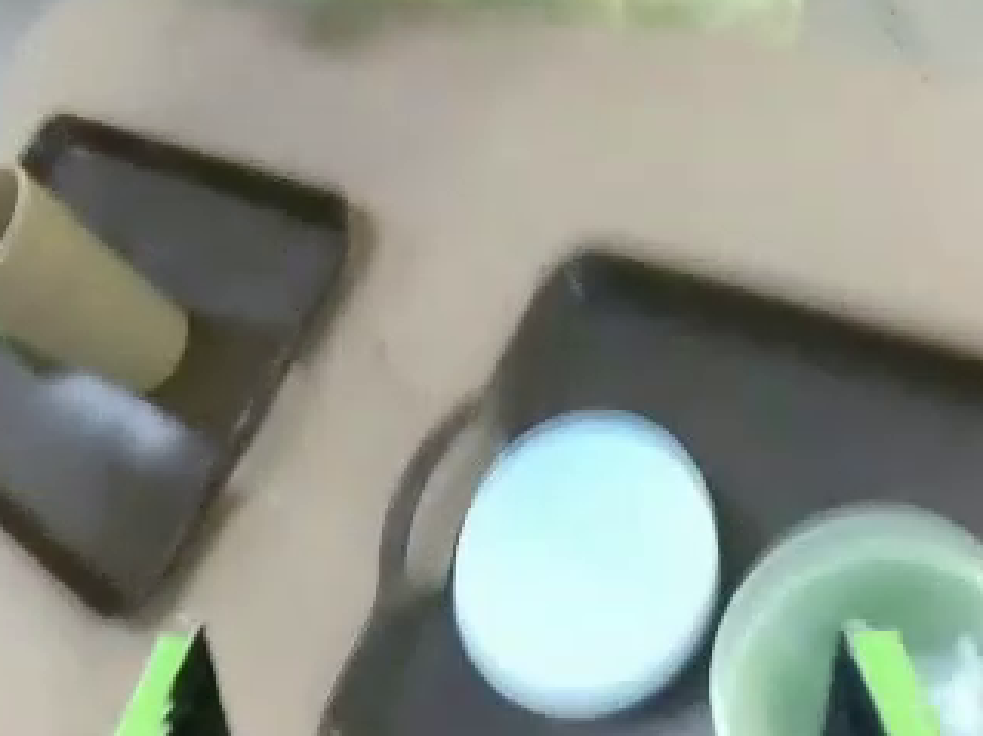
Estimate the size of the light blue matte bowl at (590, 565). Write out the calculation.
Physical size ≈ 12.6 cm
Edge pixels: (587, 414), (587, 715)
Size in the image = 715 - 414 = 301 px
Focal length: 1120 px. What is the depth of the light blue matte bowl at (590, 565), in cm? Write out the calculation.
Depth = focal length * physical size / size in the image = 1120 * 12.6 / 301 = 46.9 cm
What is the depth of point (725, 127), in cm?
56.5
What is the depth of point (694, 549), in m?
0.427
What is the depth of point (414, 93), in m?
0.677
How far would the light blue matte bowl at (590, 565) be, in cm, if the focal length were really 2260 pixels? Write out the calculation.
Depth = focal length * physical size / size in the image = 2260 * 12.6 / 301 = 94.6 cm
